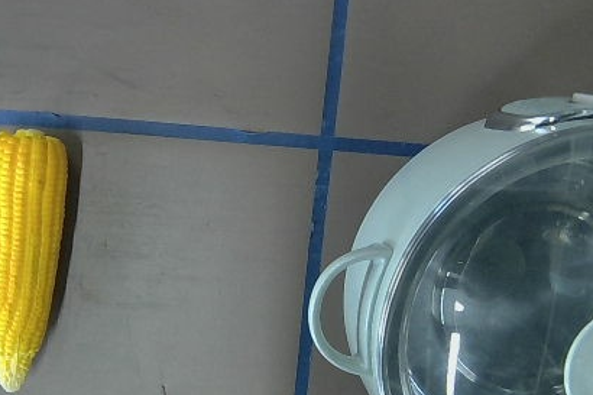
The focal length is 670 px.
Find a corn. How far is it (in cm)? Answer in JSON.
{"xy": [28, 165], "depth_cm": 43.0}
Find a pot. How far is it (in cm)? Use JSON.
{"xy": [527, 272], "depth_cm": 44.0}
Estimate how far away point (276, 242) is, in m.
0.484
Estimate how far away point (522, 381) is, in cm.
43.1
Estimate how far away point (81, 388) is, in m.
0.506
